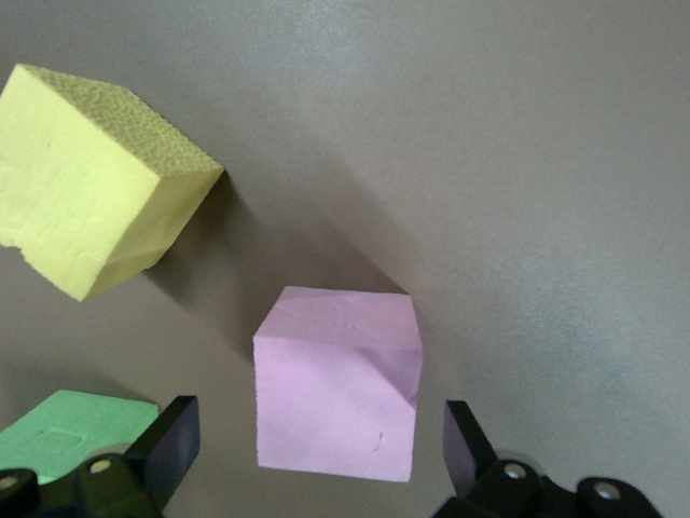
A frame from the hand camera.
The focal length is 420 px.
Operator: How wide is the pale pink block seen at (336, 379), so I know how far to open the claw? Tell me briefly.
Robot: The pale pink block seen at (336, 379): about 6.2 centimetres.
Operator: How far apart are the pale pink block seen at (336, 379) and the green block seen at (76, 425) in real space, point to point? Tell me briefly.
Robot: I get 15.4 centimetres.
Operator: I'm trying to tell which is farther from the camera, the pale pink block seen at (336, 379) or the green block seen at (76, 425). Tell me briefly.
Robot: It would be the green block.
